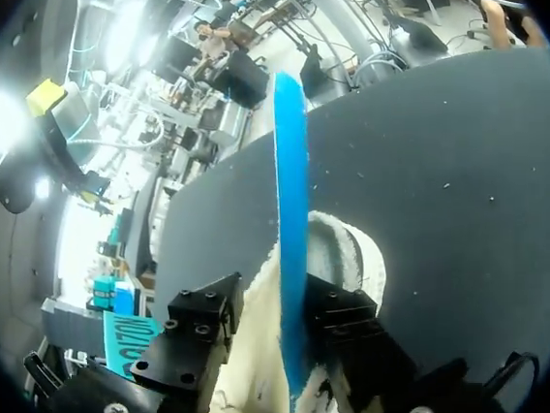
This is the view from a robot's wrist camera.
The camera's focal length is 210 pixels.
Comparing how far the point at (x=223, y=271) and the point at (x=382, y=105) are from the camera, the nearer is the point at (x=382, y=105).
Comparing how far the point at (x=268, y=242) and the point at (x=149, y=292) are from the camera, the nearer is the point at (x=268, y=242).
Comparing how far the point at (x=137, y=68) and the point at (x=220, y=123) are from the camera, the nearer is the point at (x=220, y=123).
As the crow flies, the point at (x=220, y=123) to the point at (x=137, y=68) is 203 inches.
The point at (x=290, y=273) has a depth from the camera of 3 inches.
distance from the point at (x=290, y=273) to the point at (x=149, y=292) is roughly 50 inches
